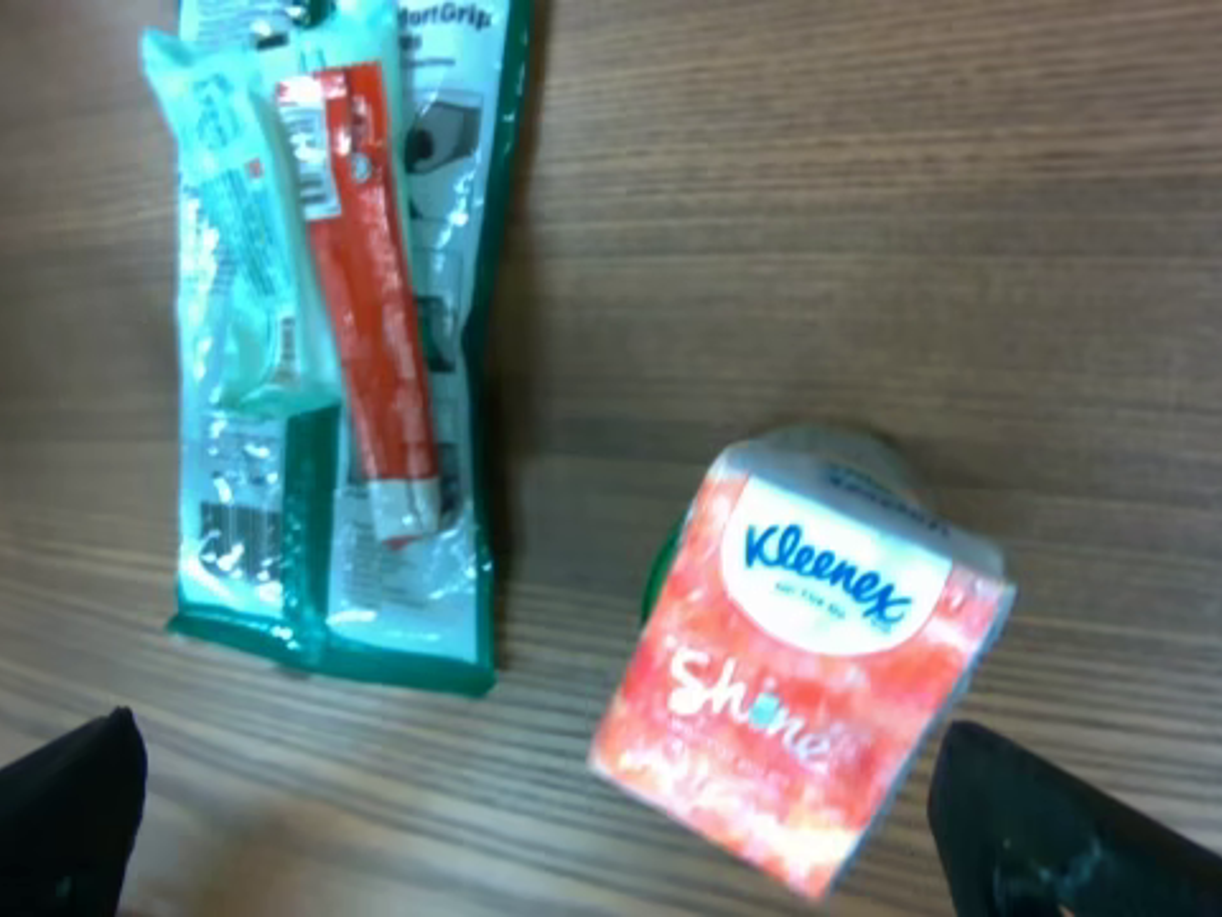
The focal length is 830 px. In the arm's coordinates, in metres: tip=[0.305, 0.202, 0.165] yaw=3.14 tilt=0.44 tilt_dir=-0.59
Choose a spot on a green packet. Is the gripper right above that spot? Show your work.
Green packet: pixel (350, 607)
Going straight down, the gripper lands at: (666, 579)
Gap right in the picture ≈ -0.141 m
Gap up in the picture ≈ -0.061 m
Picture right, in the arm's axes = (cos(yaw), sin(yaw)) = (cos(3.14), sin(3.14)) = (-1.000, 0.002)
Picture up, in the arm's axes = (-sin(yaw), cos(yaw)) = (-0.002, -1.000)
Move = gap right × picture right + gap up × picture up = -0.141 × (-1.000, 0.002) + (-0.061) × (-0.002, -1.000) = (0.141, 0.061) m
Goal = tip + move = (0.305, 0.202) + (0.141, 0.061) = (0.446, 0.263) m
Distance to move = √(0.141² + 0.061²) = 0.154 m
Lined up (within 0.02 m)? 0.154 ≥ 0.02, so no
